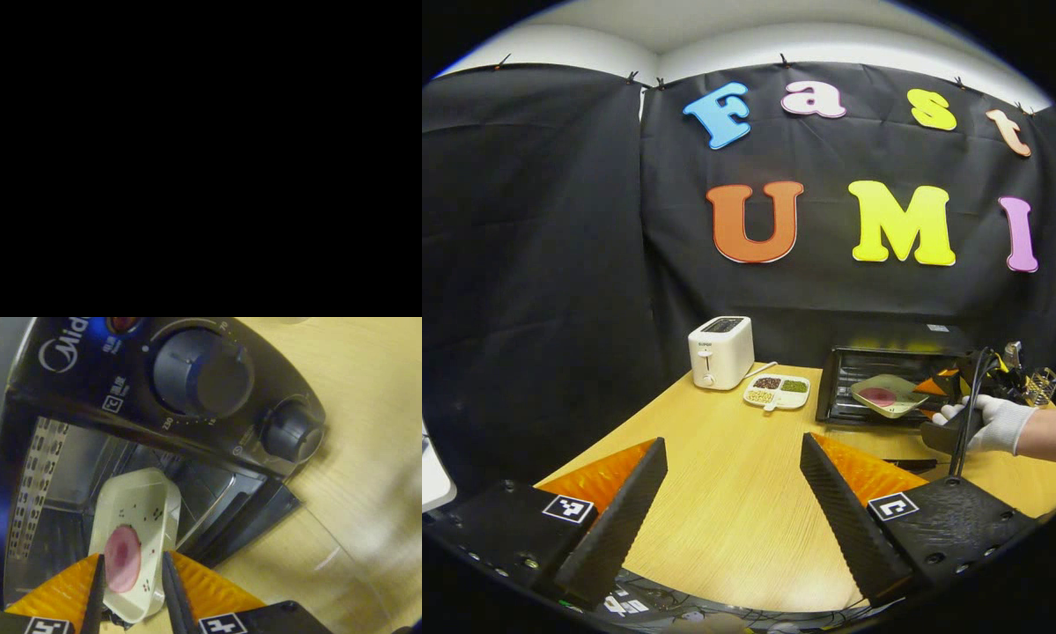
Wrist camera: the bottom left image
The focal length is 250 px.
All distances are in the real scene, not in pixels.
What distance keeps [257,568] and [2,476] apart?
7.96 inches

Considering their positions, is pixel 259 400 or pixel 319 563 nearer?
pixel 259 400

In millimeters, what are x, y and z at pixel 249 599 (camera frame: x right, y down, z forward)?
(22, 61, 96)

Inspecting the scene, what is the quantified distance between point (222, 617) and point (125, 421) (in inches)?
3.54

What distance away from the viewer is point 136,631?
28.6 cm

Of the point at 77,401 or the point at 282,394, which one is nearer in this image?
the point at 77,401

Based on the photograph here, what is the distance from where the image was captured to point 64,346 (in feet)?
0.170

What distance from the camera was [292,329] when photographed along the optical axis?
8.19 inches

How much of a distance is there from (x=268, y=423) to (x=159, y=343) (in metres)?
0.073

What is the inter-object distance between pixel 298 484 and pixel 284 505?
25 mm

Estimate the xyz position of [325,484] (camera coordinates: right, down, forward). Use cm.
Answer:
(9.1, 0.9, 17.3)

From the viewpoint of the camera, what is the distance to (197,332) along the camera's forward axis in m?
0.071

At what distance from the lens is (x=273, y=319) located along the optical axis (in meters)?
0.226

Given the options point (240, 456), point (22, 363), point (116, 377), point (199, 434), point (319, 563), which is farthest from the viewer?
point (319, 563)

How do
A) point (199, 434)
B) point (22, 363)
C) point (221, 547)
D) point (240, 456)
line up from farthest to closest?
point (221, 547)
point (240, 456)
point (199, 434)
point (22, 363)

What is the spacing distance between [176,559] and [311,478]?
0.121 meters

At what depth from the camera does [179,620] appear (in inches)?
3.32

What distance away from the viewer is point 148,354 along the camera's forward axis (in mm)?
70

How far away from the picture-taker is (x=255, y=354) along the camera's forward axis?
9.4 centimetres

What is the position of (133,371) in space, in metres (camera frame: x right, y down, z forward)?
(-0.023, -0.039, 0.070)

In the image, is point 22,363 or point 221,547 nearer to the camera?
point 22,363

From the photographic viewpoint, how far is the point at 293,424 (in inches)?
4.55
